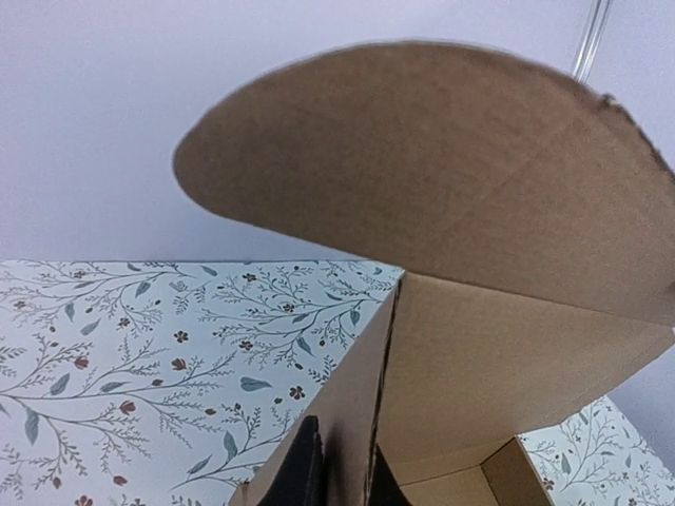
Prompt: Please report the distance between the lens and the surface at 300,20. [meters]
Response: The surface at 300,20 appears at a camera distance of 0.356 m.

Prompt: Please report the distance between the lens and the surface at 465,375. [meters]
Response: The surface at 465,375 appears at a camera distance of 0.126 m.

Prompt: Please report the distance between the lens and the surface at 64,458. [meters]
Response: The surface at 64,458 appears at a camera distance of 0.207 m.

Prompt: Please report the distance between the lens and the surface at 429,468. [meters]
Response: The surface at 429,468 appears at a camera distance of 0.264 m.

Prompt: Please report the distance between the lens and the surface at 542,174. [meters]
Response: The surface at 542,174 appears at a camera distance of 0.052 m.

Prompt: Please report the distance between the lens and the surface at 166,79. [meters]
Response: The surface at 166,79 appears at a camera distance of 0.337 m.

